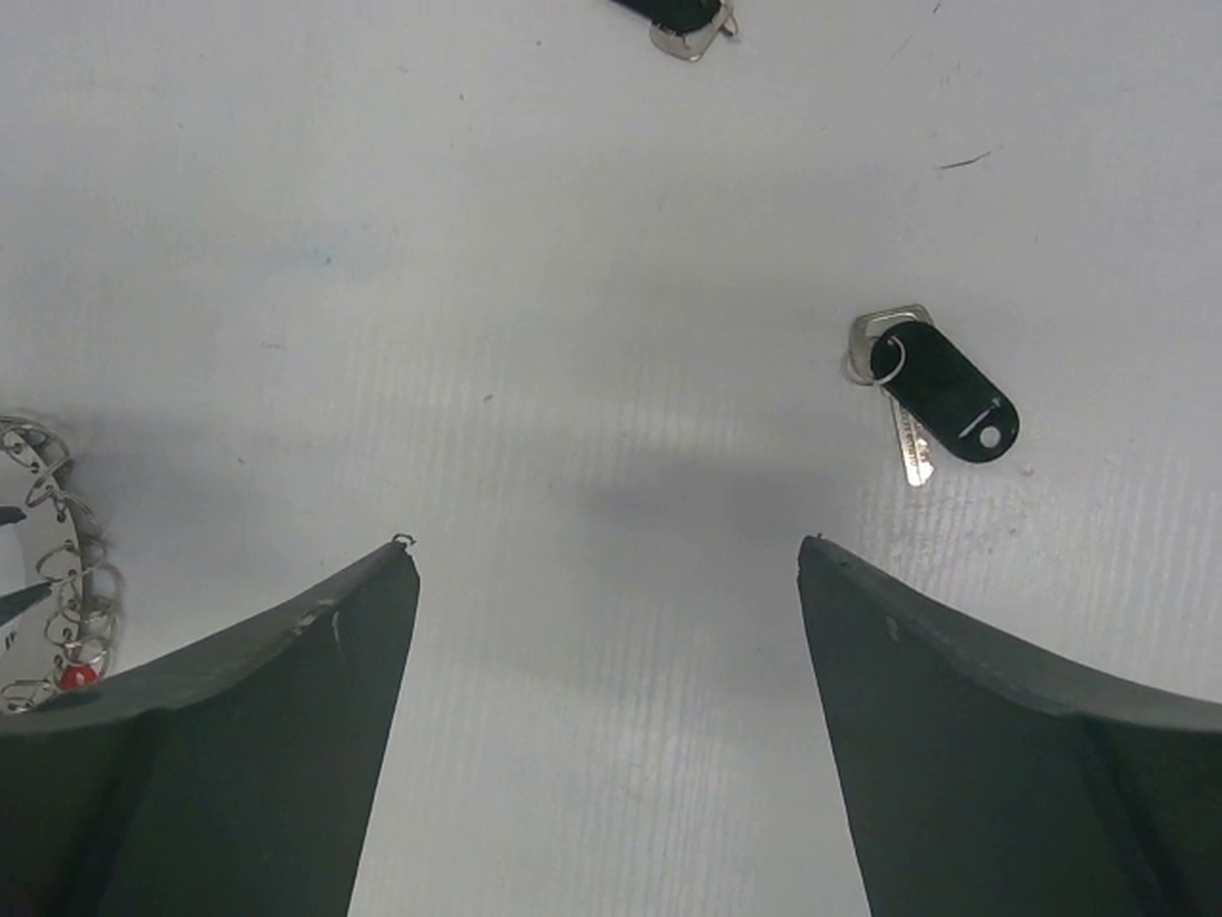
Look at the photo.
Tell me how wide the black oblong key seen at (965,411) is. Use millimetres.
About 21 millimeters.
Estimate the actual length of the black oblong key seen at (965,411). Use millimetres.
About 48 millimeters.
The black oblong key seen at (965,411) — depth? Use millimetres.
About 212 millimeters.
